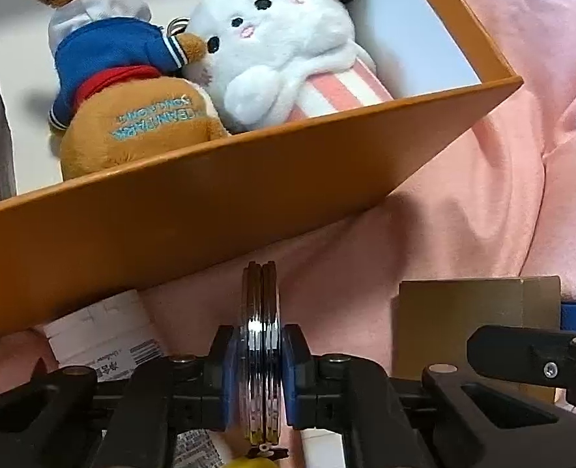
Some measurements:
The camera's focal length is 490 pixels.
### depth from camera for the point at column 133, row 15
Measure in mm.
186

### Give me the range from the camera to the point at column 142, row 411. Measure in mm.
79

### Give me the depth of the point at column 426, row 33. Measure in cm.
19

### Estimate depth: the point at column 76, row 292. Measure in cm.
16

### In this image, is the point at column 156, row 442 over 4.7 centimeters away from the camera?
Yes.

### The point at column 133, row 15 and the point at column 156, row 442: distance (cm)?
18

